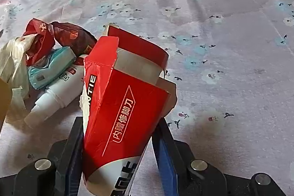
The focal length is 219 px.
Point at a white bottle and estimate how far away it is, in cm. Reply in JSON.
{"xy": [58, 95], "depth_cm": 21.2}
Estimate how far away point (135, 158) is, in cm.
9.4
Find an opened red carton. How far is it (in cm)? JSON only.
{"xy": [122, 105], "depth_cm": 9.5}
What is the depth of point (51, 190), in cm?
6.9
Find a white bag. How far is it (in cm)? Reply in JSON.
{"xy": [14, 60], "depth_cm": 24.5}
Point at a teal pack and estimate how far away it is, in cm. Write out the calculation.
Position in the image: (49, 68)
Edges: (29, 83), (73, 51)
Apparent span = sqrt((73 - 29)**2 + (83 - 51)**2) = 54 px
Physical span ~ 5.6 cm
Depth = focal length * physical span / apparent span = 219 * 5.6 / 54 = 22.7 cm
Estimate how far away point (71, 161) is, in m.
0.08
